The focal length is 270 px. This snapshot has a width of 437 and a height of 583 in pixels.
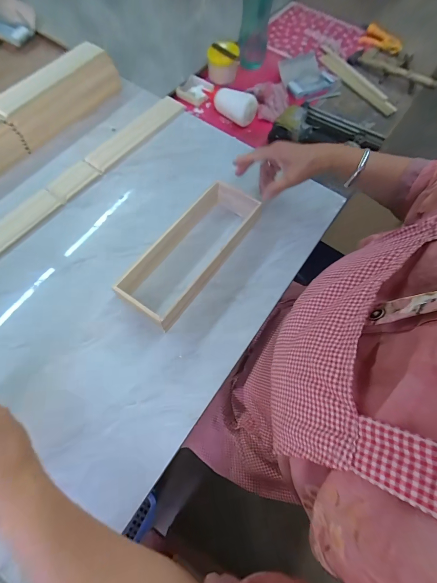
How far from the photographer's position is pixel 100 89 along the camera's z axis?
616mm

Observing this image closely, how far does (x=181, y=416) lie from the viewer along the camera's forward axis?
40.3cm

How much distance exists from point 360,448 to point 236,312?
0.314m

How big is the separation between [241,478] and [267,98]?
821mm

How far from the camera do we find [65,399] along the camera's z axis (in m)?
0.411

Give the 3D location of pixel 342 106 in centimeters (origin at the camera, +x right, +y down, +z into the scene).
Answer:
(33.1, -49.2, 72.5)

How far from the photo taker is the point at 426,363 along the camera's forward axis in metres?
0.162

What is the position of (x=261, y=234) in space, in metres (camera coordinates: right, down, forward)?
(0.082, -0.108, 0.518)

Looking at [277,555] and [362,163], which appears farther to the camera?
[277,555]

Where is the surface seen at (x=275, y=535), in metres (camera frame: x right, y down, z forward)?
(0.168, 0.711, 0.795)

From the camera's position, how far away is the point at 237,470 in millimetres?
448

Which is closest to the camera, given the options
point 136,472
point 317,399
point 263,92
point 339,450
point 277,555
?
point 339,450

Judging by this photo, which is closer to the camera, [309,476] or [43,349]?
[309,476]

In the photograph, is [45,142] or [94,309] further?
[45,142]

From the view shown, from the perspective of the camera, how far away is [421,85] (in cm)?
73.6

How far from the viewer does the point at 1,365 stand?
1.382 ft

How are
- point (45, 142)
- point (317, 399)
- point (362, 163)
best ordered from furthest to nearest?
point (45, 142) → point (362, 163) → point (317, 399)

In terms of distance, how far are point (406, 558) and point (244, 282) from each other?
389 millimetres

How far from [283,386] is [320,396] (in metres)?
0.052

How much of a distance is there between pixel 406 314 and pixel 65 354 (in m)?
0.456

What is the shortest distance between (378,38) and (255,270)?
88.7cm

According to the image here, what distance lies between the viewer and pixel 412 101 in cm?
71.2

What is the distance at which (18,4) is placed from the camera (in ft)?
2.404
